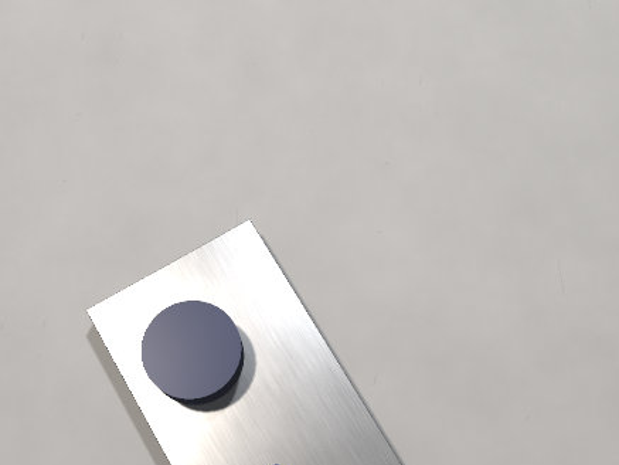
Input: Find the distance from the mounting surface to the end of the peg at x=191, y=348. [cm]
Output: 2.1
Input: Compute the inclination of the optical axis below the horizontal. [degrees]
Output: 70
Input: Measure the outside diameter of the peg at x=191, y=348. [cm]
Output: 5.2
